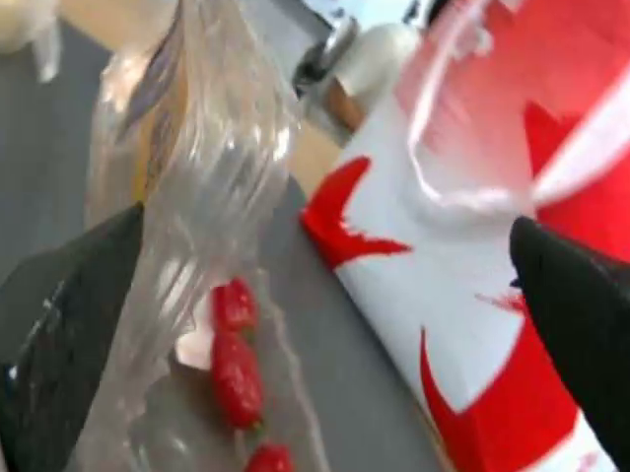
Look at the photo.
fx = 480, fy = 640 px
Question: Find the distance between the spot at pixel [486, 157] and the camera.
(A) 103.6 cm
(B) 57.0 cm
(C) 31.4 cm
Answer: (C)

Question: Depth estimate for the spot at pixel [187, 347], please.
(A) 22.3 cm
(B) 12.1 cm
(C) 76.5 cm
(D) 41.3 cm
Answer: (A)

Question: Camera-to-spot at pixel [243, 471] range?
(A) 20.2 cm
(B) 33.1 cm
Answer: (A)

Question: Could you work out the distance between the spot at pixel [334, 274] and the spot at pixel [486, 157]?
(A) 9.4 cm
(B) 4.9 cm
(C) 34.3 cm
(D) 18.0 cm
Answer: (D)

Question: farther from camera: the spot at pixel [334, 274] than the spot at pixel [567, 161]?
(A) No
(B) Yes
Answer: (B)

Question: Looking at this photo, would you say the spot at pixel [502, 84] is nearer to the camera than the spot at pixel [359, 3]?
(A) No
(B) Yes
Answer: (B)

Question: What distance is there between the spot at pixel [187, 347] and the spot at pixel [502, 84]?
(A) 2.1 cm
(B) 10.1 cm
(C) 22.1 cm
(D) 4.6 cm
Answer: (C)

